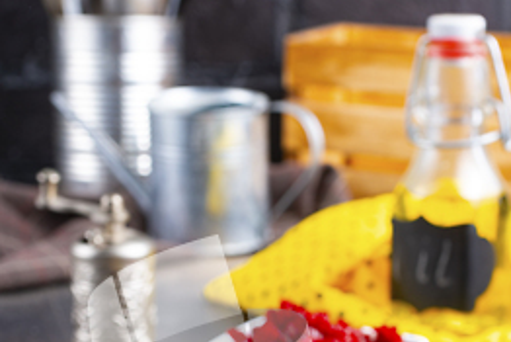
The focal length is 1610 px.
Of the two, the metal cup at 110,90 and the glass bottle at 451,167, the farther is the metal cup.
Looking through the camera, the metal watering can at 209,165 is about one hundred one centimetres away.
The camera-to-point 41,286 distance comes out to one hundred centimetres.
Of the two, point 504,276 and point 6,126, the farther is point 6,126.
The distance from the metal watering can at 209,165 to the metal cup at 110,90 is thirteen centimetres.
